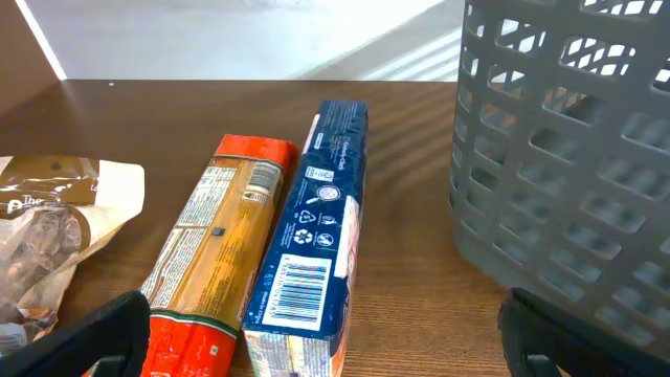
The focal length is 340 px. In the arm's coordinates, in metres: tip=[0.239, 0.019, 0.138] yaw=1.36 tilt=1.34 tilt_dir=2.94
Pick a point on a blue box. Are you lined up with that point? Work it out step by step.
Blue box: at (313, 241)
Going straight down, the gripper lands: below the image
Gap right in the image ≈ -0.015 m
Gap up in the image ≈ 0.096 m
Image right, in the arm's axes = (cos(yaw), sin(yaw)) = (cos(1.36), sin(1.36)) = (0.209, 0.978)
Image up, in the arm's axes = (-sin(yaw), cos(yaw)) = (-0.978, 0.209)
Move = gap right × image right + gap up × image up = -0.015 × (0.209, 0.978) + 0.096 × (-0.978, 0.209) = (-0.097, 0.005) m
Goal = tip + move = (0.239, 0.019) + (-0.097, 0.005) = (0.142, 0.024) m
Distance to move = √((-0.097)² + 0.005²) = 0.097 m
Lined up (within 0.02 m)? 0.097 ≥ 0.02, so no
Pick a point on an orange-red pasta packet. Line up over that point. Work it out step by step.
Orange-red pasta packet: at (214, 251)
Going straight down, the gripper lands: below the image
Gap right in the image ≈ -0.097 m
Gap up in the image ≈ 0.121 m
Image right, in the arm's axes = (cos(yaw), sin(yaw)) = (cos(1.36), sin(1.36)) = (0.209, 0.978)
Image up, in the arm's axes = (-sin(yaw), cos(yaw)) = (-0.978, 0.209)
Move = gap right × image right + gap up × image up = -0.097 × (0.209, 0.978) + 0.121 × (-0.978, 0.209) = (-0.139, -0.070) m
Goal = tip + move = (0.239, 0.019) + (-0.139, -0.070) = (0.100, -0.051) m
Distance to move = √((-0.139)² + (-0.070)²) = 0.156 m
Already lined up (within 0.02 m)? 0.156 ≥ 0.02, so no
